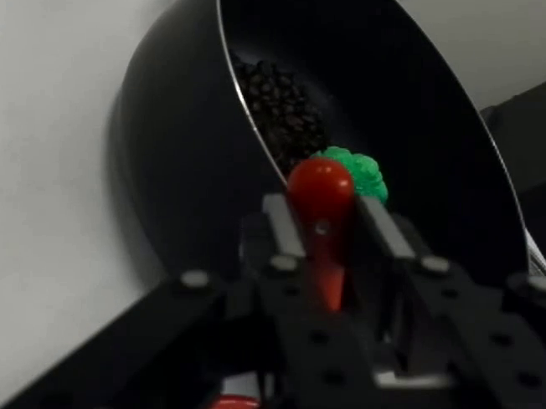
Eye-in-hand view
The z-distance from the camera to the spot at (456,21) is 114.9cm.
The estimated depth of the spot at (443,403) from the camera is 9.8cm.
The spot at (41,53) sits 30.4cm from the camera.
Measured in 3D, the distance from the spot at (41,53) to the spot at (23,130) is 5.1cm.
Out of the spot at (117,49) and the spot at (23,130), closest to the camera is the spot at (23,130).
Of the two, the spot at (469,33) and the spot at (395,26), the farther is the spot at (469,33).
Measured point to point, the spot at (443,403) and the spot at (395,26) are 35.3cm apart.
